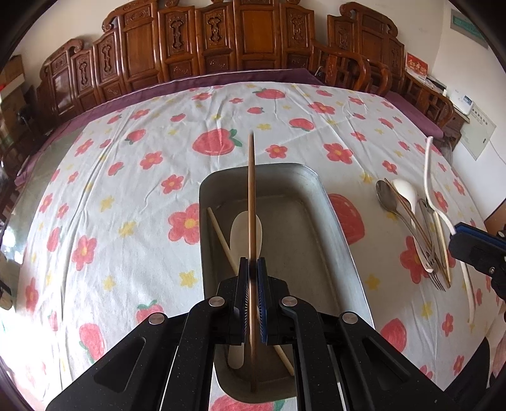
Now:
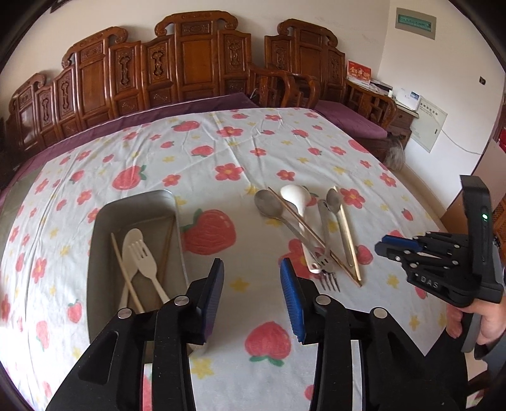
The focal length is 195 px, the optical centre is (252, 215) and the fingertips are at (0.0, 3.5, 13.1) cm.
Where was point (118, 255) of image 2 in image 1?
[222, 240]
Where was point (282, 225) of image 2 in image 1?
[399, 221]
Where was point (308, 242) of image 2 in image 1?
[420, 241]
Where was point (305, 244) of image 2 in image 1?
[419, 243]
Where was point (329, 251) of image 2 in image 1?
[434, 252]
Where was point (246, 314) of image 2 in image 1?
[378, 312]
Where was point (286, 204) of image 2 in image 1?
[401, 198]
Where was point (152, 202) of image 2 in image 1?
[278, 177]
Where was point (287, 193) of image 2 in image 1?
[400, 188]
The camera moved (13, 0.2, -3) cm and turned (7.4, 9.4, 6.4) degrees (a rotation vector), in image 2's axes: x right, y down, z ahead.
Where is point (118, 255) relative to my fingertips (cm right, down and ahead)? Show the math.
Match in image 1: (222, 240)
Lens distortion: too large to triangulate
Depth by eye ≈ 20.9 cm
Right of the camera ≈ -17.8 cm
Down from the camera ≈ 5.3 cm
From the fingertips = (right, down, depth) - fingertips = (-17.8, 5.3, 20.9) - (0.0, 3.5, 13.1) = (-17.8, 1.8, 7.8) cm
Between the fingers? no
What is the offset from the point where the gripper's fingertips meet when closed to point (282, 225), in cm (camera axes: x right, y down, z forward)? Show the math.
Match in image 1: (399, 221)
Lens distortion: too large to triangulate
Depth by eye ≈ 28.4 cm
Right of the camera = (x - centre x) · depth / focal length = (282 - 252) · 28.4 / 195 = 4.4 cm
Down from the camera = (y - centre y) · depth / focal length = (225 - 215) · 28.4 / 195 = 1.5 cm
From the fingertips = (right, down, depth) - fingertips = (4.4, 1.5, 28.4) - (0.0, 3.5, 13.1) = (4.4, -2.0, 15.3) cm
Between the fingers? no
